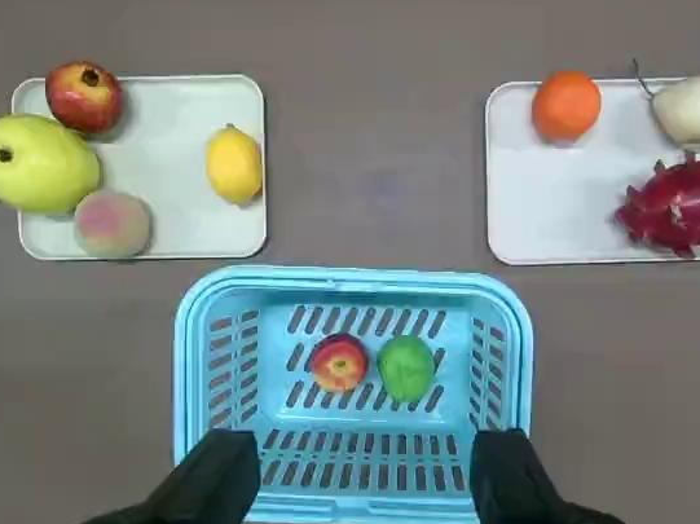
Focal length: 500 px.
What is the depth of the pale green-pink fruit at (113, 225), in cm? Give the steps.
Actual size ≈ 7.9 cm
Opposite edges: (113, 190), (113, 259)
Apparent size = 259 - 190 = 69 px
Depth = focal length · actual size / apparent size = 500 · 7.9 / 69 = 57.2 cm
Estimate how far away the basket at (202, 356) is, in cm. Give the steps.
Actual size ≈ 32.2 cm
Opposite edges: (174, 391), (532, 403)
Apparent size = √((532 - 174)² + (403 - 391)²) = 358 px
Depth = focal length · actual size / apparent size = 500 · 32.2 / 358 = 45.0 cm
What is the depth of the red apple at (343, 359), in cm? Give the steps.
Actual size ≈ 6.5 cm
Opposite edges: (318, 384), (360, 343)
Apparent size = √((360 - 318)² + (384 - 343)²) = 59 px
Depth = focal length · actual size / apparent size = 500 · 6.5 / 59 = 55.1 cm
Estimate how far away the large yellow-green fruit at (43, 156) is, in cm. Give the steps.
Actual size ≈ 10.9 cm
Opposite edges: (43, 117), (43, 215)
Apparent size = 215 - 117 = 98 px
Depth = focal length · actual size / apparent size = 500 · 10.9 / 98 = 55.6 cm
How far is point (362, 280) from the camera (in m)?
0.443
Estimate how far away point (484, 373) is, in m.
0.545
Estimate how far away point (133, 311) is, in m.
0.623
